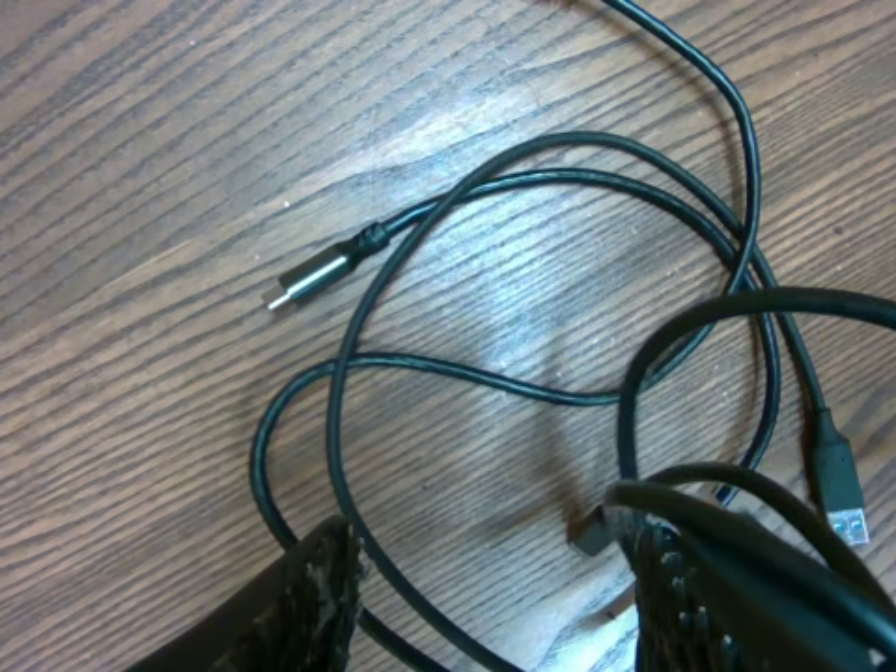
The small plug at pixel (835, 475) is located 168 millimetres from the end effector's fingertips.
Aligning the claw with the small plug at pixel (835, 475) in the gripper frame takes 117 millimetres to the right and 66 millimetres down.
